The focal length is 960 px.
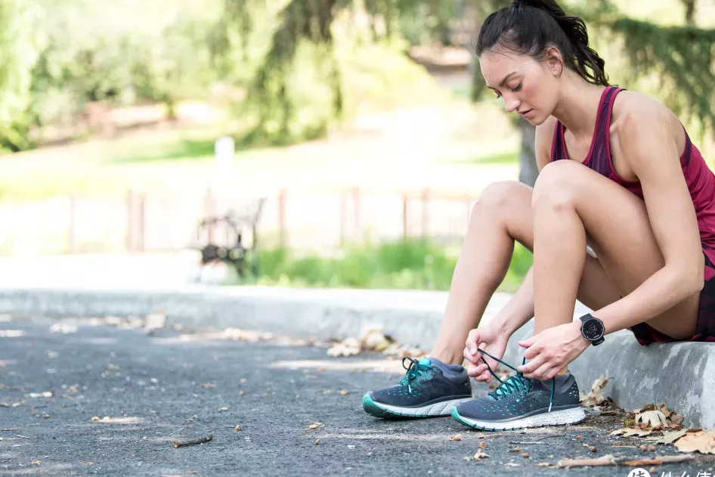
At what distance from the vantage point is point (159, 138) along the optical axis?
4243 centimetres

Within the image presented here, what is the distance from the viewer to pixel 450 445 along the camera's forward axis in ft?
9.26

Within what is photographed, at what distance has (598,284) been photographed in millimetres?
3102

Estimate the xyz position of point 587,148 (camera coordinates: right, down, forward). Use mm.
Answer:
(722, -282, 3003)

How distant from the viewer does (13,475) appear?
257cm

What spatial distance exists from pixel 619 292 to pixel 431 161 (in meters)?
32.9

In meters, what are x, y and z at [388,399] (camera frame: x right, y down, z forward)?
(0.10, 0.54, 3.19)

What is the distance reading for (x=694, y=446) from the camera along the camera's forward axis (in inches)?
103

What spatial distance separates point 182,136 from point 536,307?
4056 cm

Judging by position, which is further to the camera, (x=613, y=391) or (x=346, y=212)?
(x=346, y=212)

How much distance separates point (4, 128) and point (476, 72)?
945 inches

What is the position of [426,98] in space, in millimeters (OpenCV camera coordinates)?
(2764, -5589, 38192)

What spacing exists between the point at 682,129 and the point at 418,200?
1618cm

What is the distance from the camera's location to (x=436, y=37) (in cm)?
1059

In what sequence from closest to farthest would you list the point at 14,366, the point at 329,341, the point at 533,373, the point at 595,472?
the point at 595,472
the point at 533,373
the point at 14,366
the point at 329,341

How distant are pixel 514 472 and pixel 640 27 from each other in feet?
21.5

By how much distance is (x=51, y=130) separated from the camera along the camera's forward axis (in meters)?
44.3

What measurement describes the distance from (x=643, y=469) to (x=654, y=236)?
71cm

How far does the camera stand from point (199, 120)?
4534 centimetres

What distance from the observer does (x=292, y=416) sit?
3.41 m

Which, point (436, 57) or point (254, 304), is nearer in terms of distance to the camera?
point (254, 304)

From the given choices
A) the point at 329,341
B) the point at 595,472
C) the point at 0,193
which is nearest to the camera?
the point at 595,472

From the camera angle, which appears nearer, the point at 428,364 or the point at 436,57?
the point at 428,364
